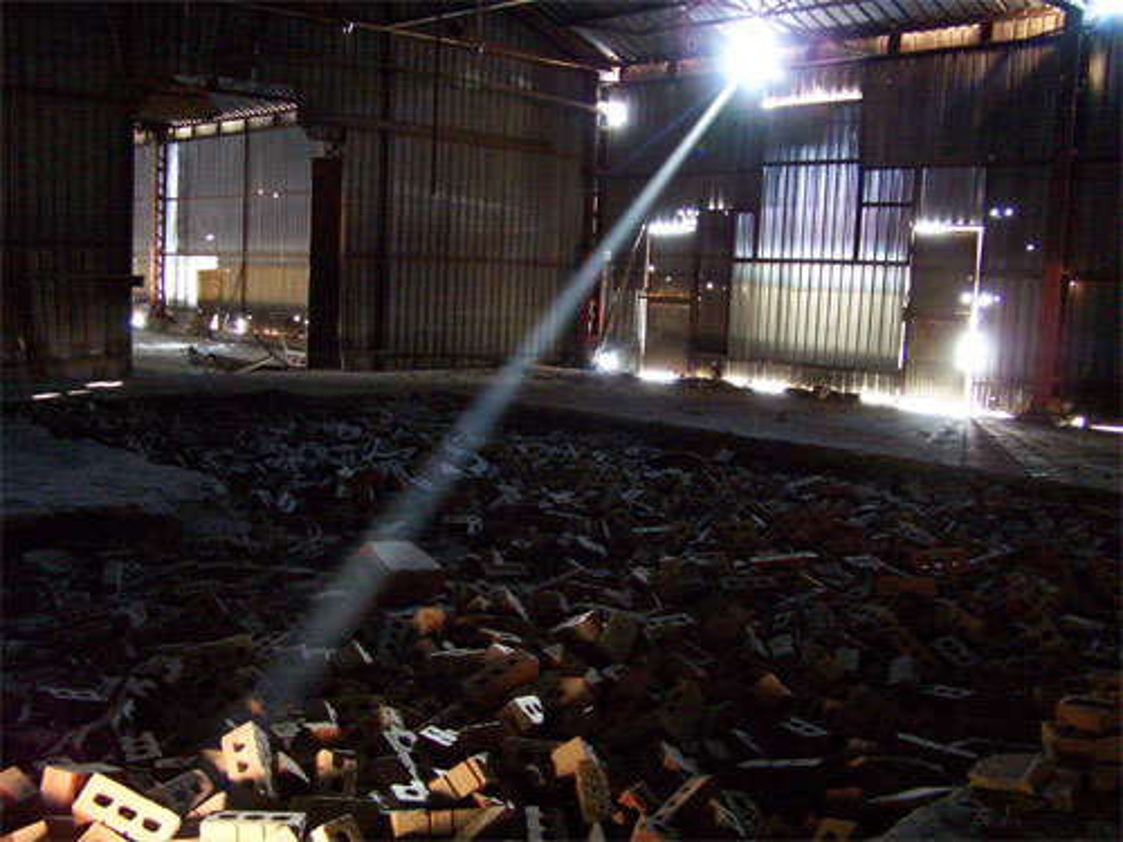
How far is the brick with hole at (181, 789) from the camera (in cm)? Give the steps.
Edge pixels: (164, 805), (206, 773)
Actual size: about 26.3 cm
Size in pixels = sqrt((206 - 164)^2 + (805 - 773)^2) = 53 px
Focal length: about 1050 px
Distance from the camera = focal length * actual size / size in pixels = 1050 * 26.3 / 53 = 521.0 cm
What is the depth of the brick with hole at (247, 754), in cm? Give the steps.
Edge pixels: (250, 721), (263, 794)
Actual size: about 37.9 cm
Size in pixels = sqrt((263 - 250)^2 + (794 - 721)^2) = 74 px
Distance from the camera = focal length * actual size / size in pixels = 1050 * 37.9 / 74 = 537.8 cm
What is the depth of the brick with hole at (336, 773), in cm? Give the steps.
Edge pixels: (336, 749), (336, 795)
Actual size: about 23.5 cm
Size in pixels = 795 - 749 = 46 px
Distance from the camera = focal length * actual size / size in pixels = 1050 * 23.5 / 46 = 536.4 cm
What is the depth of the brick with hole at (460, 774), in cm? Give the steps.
Edge pixels: (430, 793), (489, 764)
Actual size: about 33.3 cm
Size in pixels = sqrt((489 - 430)^2 + (793 - 764)^2) = 66 px
Distance from the camera = focal length * actual size / size in pixels = 1050 * 33.3 / 66 = 529.8 cm
